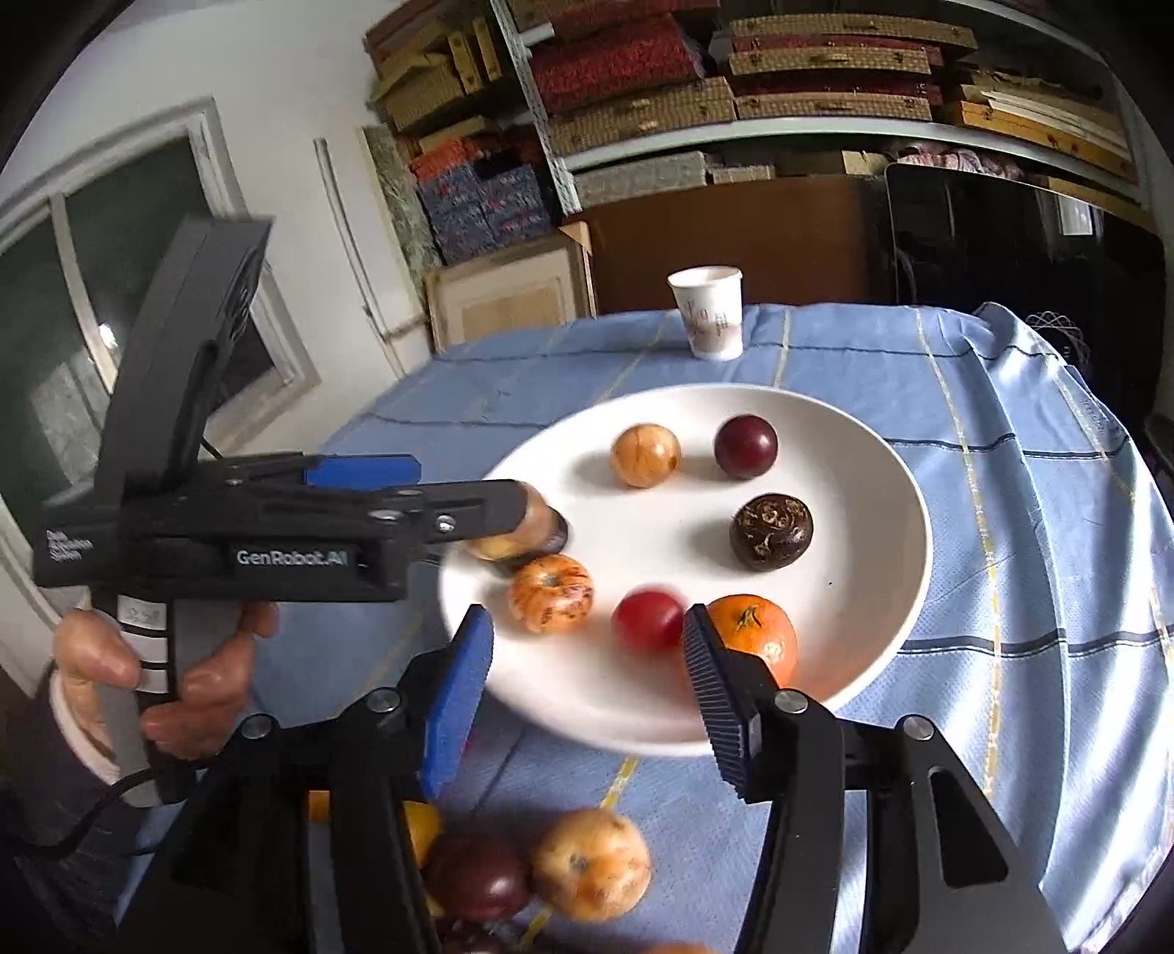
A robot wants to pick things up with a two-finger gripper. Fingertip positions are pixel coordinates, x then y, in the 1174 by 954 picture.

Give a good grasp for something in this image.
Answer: [[711, 542], [831, 543]]

